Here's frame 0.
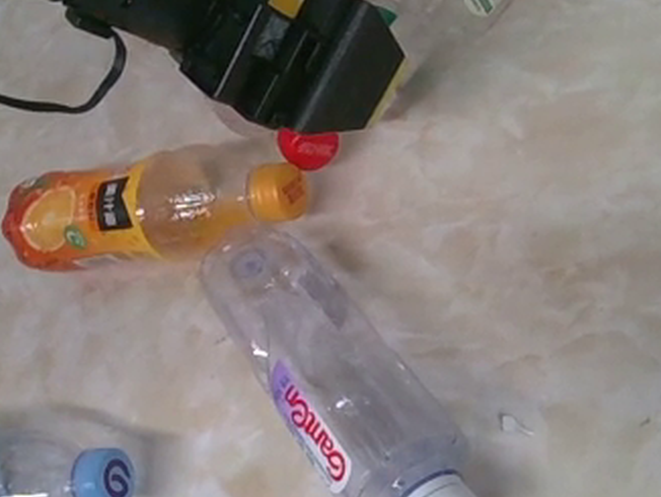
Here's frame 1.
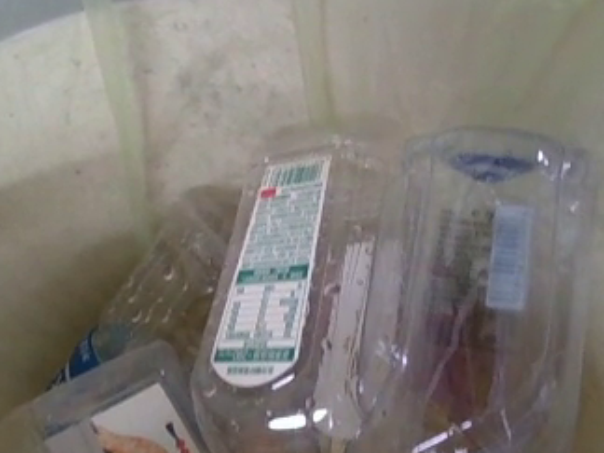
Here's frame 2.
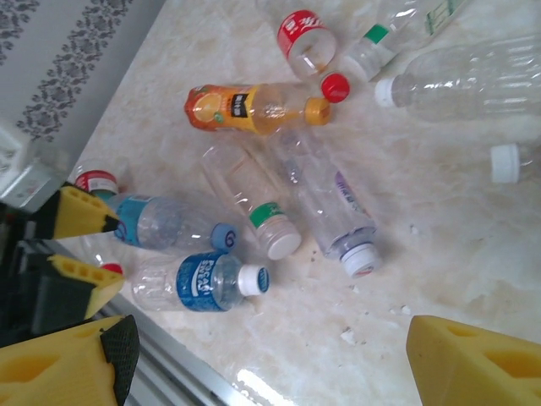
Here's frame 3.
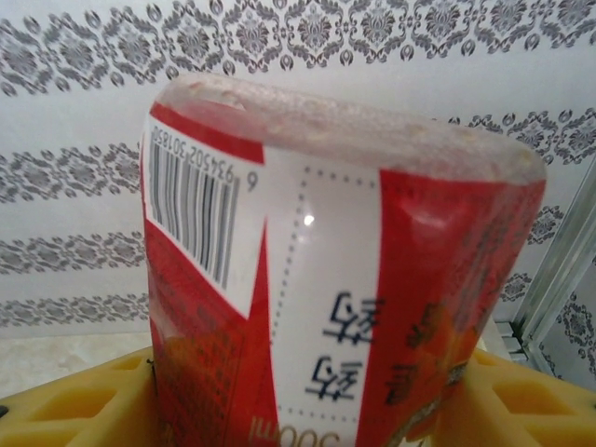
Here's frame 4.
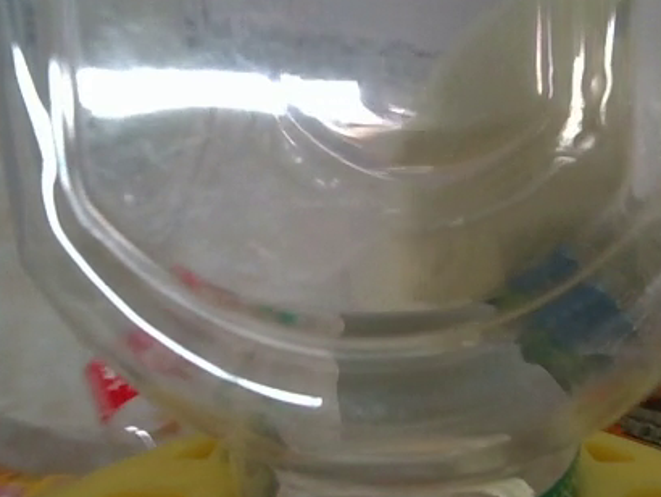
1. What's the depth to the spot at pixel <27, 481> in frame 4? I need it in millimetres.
Approx. 447 mm.
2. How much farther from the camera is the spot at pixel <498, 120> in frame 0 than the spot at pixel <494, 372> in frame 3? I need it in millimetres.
328 mm.
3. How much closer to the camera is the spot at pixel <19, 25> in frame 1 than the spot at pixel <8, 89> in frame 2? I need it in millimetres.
412 mm.
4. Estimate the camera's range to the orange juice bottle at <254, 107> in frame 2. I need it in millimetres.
Approx. 388 mm.
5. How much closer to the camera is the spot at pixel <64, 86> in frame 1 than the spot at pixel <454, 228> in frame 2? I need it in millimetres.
65 mm.
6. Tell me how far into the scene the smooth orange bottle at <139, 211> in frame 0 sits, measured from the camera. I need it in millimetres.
Approx. 425 mm.
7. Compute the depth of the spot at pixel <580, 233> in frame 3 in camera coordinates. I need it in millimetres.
Approx. 482 mm.
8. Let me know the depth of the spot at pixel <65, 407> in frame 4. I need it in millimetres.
Approx. 522 mm.
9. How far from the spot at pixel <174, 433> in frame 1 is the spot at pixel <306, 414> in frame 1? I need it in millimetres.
Approx. 46 mm.
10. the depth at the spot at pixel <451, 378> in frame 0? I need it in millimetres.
Approx. 349 mm.
